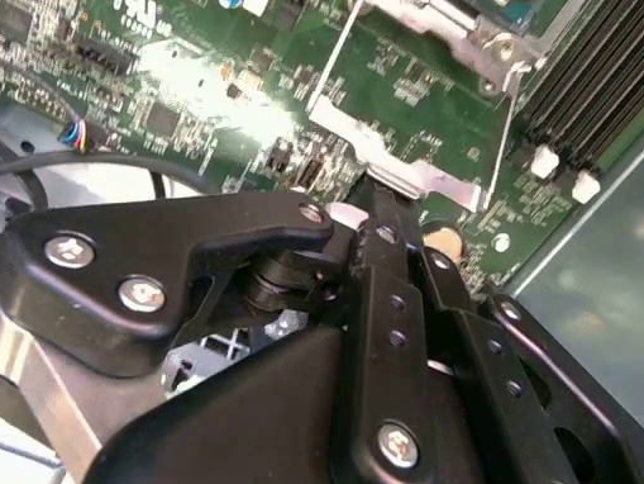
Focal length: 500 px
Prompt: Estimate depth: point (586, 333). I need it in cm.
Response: Point (586, 333) sits about 20.5 cm away.

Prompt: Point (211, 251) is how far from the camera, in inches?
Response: I'd say 3.5 in.

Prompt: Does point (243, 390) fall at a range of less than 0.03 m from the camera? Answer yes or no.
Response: no

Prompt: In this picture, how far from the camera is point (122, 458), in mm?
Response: Maybe 54 mm.

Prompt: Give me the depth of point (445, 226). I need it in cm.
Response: The camera is 20.8 cm from point (445, 226).

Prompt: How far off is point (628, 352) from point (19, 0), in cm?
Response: Approximately 27.6 cm.

